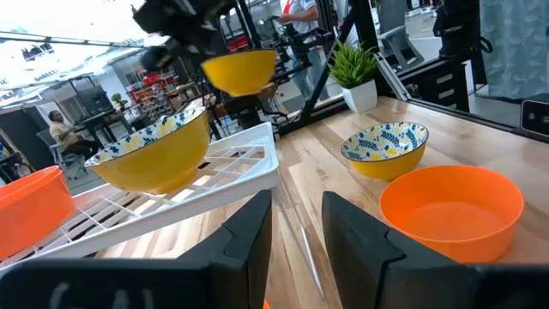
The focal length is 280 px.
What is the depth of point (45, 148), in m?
3.654
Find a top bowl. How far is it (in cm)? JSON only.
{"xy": [238, 72], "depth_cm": 41.8}
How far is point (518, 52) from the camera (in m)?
1.923
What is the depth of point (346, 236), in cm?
8.1
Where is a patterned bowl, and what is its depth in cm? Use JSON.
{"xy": [147, 163], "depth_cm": 23.5}
